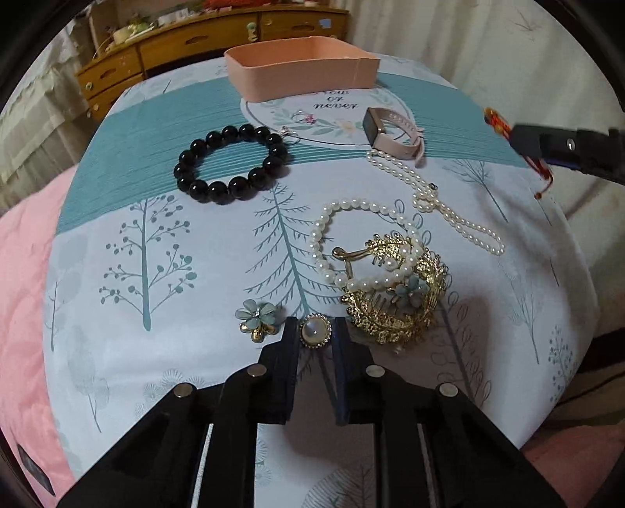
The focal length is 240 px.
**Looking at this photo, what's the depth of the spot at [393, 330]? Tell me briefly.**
Maybe 12.8 centimeters.

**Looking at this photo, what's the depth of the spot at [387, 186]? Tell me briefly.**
Maybe 17.7 centimeters.

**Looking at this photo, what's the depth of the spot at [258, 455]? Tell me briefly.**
Maybe 9.8 centimeters.

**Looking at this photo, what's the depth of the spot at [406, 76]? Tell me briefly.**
Maybe 30.5 centimeters.

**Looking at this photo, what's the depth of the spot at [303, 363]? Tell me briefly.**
Maybe 12.2 centimeters.

